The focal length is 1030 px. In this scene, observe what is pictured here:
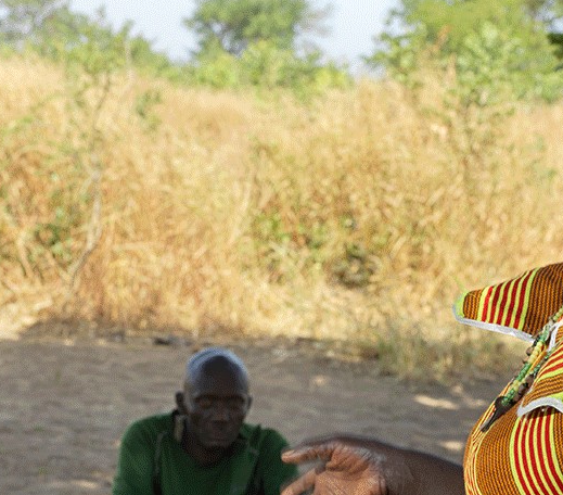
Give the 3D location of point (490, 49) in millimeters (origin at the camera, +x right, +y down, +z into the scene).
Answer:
(2032, -1918, 10031)

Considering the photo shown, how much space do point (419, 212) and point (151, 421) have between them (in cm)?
707

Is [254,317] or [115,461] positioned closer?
[115,461]

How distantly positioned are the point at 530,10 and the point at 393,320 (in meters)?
25.2

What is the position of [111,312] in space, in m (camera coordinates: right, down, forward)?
(-1.56, 0.60, 9.70)

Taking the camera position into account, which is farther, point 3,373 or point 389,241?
point 389,241

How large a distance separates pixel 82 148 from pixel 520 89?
4.54 metres

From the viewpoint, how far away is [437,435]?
6.76 m

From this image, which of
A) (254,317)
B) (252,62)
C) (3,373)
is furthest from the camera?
(252,62)

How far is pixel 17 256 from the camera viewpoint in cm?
1011

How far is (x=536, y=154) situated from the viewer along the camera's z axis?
11.3m

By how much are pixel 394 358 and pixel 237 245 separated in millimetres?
2425

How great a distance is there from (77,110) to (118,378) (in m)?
3.34

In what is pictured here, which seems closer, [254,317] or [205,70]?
[254,317]

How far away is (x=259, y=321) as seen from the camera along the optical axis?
958 centimetres

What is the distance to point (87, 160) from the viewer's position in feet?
33.1

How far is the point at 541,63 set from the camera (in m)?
22.6

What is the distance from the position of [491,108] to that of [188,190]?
3.16 metres

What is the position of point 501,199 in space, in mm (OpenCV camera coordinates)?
(2167, -480, 10075)

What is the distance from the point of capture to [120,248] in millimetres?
9776

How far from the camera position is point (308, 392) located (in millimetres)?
7707

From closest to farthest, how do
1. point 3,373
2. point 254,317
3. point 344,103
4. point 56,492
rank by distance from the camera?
point 56,492, point 3,373, point 254,317, point 344,103

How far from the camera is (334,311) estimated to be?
964cm
